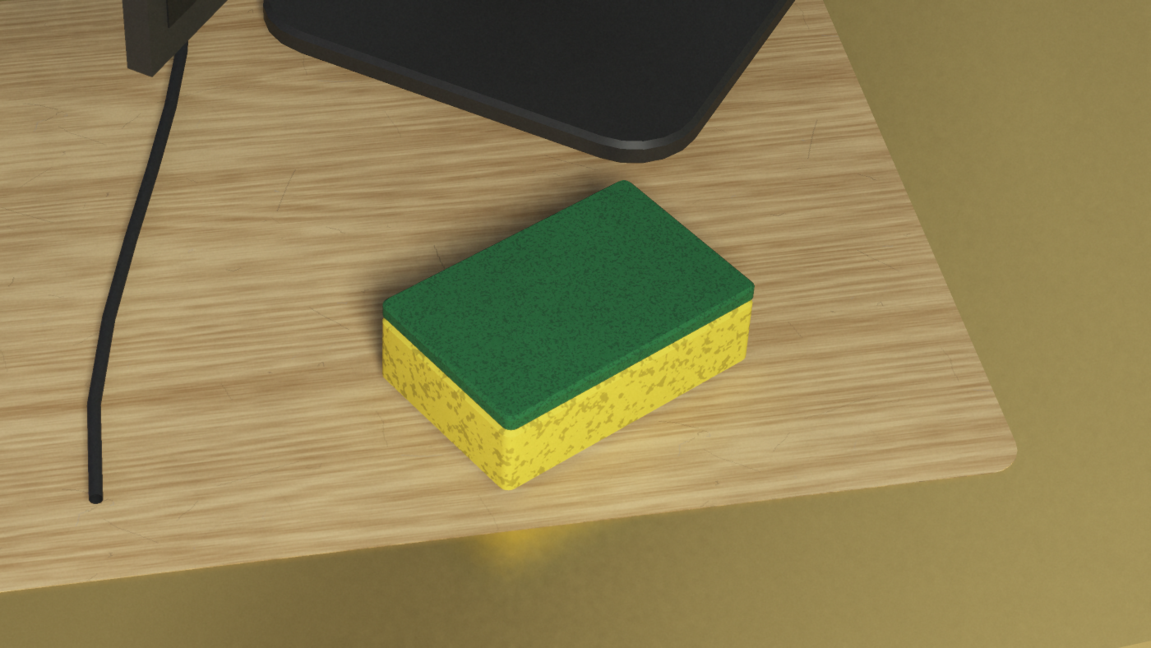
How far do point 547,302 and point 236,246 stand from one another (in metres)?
0.12

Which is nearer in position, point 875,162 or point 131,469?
point 131,469

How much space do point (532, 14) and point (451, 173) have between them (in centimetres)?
8.3

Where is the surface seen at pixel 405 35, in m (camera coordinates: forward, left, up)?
(1.008, 0.061, 0.103)

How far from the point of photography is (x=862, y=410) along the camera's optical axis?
0.90m

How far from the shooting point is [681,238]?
0.90m

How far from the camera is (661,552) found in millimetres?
850

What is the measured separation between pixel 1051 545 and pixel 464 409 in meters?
0.18

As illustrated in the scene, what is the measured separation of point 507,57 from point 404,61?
0.120 feet

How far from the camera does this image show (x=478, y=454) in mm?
864

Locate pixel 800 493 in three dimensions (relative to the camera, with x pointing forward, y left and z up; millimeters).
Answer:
(869, -69, -52)

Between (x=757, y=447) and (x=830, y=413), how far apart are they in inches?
1.14

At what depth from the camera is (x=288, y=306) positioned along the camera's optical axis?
36.16 inches

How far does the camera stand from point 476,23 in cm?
101.5

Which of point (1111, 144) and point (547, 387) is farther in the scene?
point (1111, 144)

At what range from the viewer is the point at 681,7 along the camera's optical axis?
1.03m

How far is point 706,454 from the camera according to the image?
0.88 meters

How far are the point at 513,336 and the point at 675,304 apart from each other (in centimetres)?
5.3

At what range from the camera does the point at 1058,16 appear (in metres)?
1.05

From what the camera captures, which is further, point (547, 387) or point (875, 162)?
point (875, 162)

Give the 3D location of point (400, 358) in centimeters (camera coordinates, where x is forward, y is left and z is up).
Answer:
(87.9, 5.4, -1.1)
